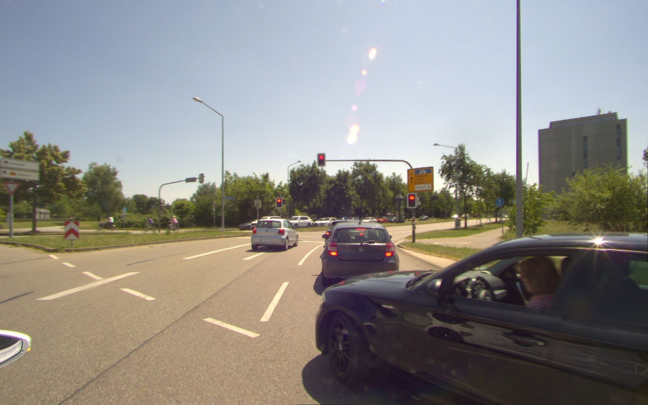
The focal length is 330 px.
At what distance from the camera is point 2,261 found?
1069cm

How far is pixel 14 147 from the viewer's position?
111 ft

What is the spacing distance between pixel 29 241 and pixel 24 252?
343cm

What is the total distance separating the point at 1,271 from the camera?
28.6ft

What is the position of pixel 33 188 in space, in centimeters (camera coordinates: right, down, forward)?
(-3206, -211, 3651)

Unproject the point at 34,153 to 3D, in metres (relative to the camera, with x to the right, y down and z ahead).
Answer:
(-29.13, -5.33, 33.29)

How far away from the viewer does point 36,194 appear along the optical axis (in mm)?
36089

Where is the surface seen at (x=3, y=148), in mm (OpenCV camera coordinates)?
(-33252, -6010, 34302)

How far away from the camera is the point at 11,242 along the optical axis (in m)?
16.5

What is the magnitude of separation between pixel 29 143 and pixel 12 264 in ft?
115

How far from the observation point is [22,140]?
1376 inches

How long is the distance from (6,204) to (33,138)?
1346 centimetres

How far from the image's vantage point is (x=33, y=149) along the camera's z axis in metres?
35.5

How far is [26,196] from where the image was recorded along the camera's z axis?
36462mm

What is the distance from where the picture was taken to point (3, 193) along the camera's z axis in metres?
34.9
